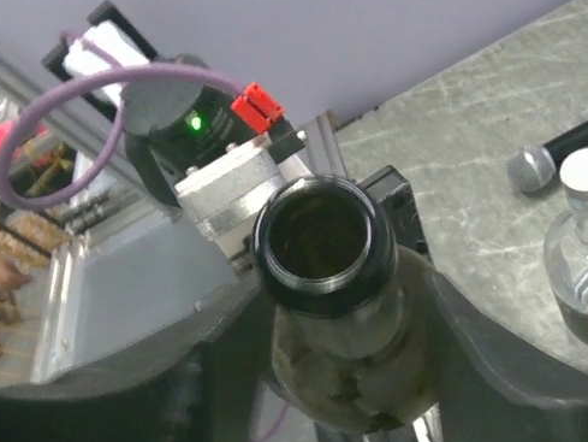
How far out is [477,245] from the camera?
0.58 m

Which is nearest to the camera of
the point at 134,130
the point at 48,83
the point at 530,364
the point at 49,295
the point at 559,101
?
the point at 530,364

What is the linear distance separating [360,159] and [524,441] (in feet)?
2.36

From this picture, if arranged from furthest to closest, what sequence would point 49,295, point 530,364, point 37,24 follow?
point 49,295
point 37,24
point 530,364

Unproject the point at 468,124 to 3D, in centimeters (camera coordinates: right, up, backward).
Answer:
(23.7, 13.0, -68.0)

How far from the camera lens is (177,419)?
0.268 feet

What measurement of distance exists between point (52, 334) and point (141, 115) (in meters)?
0.75

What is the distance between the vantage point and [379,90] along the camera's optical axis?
32.17 inches

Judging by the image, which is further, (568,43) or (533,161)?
(568,43)

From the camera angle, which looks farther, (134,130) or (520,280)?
(520,280)

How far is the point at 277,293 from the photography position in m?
0.11

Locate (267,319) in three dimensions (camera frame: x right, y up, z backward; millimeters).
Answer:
(-7, -27, -145)

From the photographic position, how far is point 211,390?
0.10 metres

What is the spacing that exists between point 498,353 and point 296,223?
0.05 metres

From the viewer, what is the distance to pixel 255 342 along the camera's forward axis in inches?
5.11

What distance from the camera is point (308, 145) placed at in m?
0.82

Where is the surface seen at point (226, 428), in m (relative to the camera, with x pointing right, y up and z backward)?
(-0.013, -0.041, -0.106)

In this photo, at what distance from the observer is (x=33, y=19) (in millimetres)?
672

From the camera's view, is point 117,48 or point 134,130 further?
point 117,48

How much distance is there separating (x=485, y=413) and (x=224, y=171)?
0.17 metres

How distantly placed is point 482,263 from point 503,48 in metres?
0.35

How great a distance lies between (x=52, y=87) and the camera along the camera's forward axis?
0.74m
